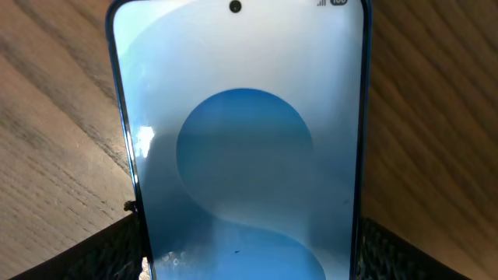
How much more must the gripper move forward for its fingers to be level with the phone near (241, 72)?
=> 0.2 in
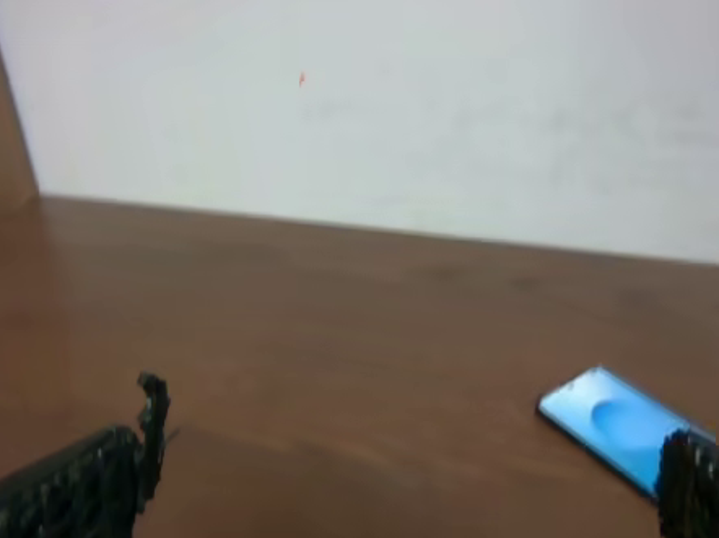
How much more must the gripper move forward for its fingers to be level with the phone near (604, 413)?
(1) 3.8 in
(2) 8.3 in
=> (2) 8.3 in
